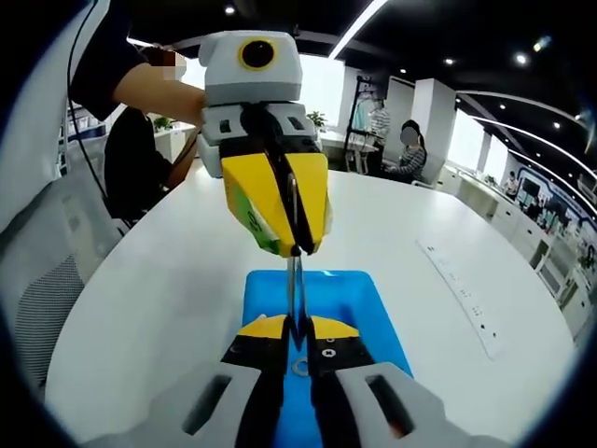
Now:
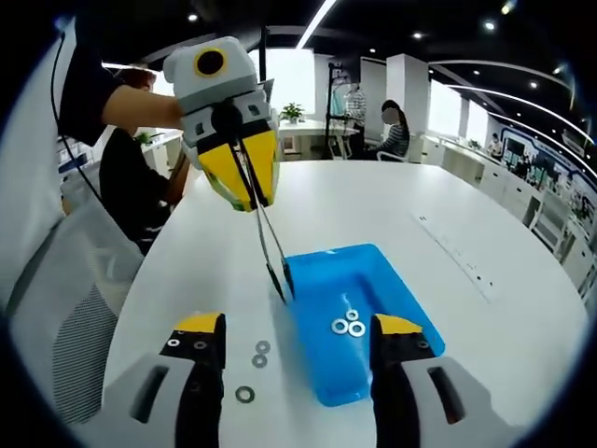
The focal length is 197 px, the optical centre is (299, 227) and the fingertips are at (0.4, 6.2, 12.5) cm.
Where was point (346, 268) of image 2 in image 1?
[330, 294]
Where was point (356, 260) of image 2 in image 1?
[345, 288]
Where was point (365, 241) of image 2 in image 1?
[359, 267]
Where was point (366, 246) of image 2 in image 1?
[358, 274]
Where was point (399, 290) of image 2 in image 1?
[383, 326]
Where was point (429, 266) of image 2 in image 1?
[430, 306]
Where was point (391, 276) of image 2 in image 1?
[377, 310]
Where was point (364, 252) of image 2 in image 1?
[355, 280]
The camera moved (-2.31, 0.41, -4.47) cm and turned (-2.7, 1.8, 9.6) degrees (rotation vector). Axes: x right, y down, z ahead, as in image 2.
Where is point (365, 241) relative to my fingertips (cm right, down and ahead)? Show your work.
In image 1: (359, 267)
Lens distortion: small
Corrected for the turn = (359, 267) rotated by (2.7, -1.8, -9.6) degrees = (357, 247)
Shift in x = 357 − 365 = -8 px, too small to triangulate
Depth ≈ 33.8 cm
Right of the camera ≈ 11.6 cm
Down from the camera ≈ 2.4 cm
From the fingertips = (right, down, depth) − fingertips = (11.6, 2.4, 33.8) − (0.4, 6.2, 12.5) = (11.2, -3.8, 21.3) cm
If I closed now, would that point be between the fingertips? no
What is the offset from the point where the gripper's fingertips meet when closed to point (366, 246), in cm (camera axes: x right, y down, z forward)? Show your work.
In image 1: (358, 274)
Lens distortion: small
Corrected for the turn = (358, 274) rotated by (2.7, -1.8, -9.6) degrees = (357, 254)
Shift in x = 357 − 366 = -9 px, too small to triangulate
Depth ≈ 24.5 cm
Right of the camera ≈ 8.6 cm
Down from the camera ≈ 2.5 cm
From the fingertips = (right, down, depth) − fingertips = (8.6, 2.5, 24.5) − (0.4, 6.2, 12.5) = (8.2, -3.7, 12.0) cm
If I closed now, would that point be between the fingertips? no
